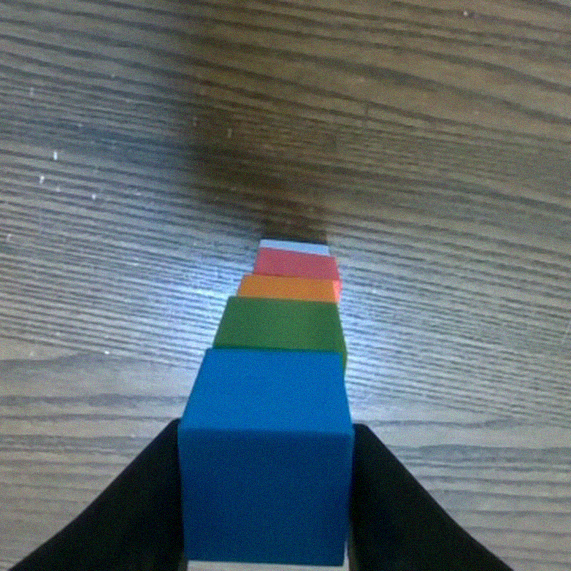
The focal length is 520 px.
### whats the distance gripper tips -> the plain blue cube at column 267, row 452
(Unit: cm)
2.4 centimetres.

